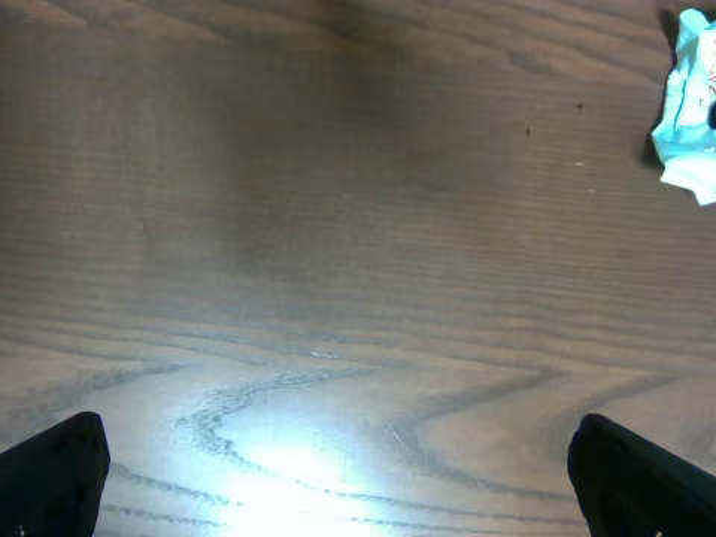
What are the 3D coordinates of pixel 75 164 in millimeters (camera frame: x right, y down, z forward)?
(-153, -56, 255)

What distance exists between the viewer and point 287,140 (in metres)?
0.274

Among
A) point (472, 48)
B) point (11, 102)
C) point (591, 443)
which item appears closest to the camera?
point (591, 443)

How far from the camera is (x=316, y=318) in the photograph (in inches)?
10.88

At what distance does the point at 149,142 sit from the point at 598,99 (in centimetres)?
27.1

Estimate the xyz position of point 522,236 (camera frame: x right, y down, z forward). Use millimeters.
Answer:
(99, -19, 298)

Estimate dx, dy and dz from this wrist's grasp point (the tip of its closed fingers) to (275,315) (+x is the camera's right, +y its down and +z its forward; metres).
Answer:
(-0.042, -0.007, 0.177)

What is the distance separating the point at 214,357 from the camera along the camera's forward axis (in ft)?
0.874

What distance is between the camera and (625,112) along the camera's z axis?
310mm

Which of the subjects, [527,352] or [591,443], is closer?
[591,443]

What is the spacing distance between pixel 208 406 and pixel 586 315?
0.233 meters

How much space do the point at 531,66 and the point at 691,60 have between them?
98 millimetres

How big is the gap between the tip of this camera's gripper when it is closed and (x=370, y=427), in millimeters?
196

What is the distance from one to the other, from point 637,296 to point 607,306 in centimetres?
2.1

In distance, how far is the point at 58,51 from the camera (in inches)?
9.98

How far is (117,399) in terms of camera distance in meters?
0.257

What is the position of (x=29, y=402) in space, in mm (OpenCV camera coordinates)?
(-176, 72, 250)

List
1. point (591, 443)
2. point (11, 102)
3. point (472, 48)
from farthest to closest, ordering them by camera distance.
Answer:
point (472, 48) → point (11, 102) → point (591, 443)

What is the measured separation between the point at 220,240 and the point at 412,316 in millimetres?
119

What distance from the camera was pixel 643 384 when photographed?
1.019 ft

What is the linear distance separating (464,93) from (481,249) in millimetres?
94

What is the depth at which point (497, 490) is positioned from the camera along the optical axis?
294 mm

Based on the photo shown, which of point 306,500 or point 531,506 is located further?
point 531,506

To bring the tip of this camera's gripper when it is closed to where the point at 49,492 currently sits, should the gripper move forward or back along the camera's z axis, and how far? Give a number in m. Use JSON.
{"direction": "back", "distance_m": 0.019}

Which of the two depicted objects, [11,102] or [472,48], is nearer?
[11,102]

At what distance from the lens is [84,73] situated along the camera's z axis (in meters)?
0.256

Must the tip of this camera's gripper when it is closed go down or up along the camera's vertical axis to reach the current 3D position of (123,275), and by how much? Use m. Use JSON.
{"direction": "up", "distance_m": 0.030}
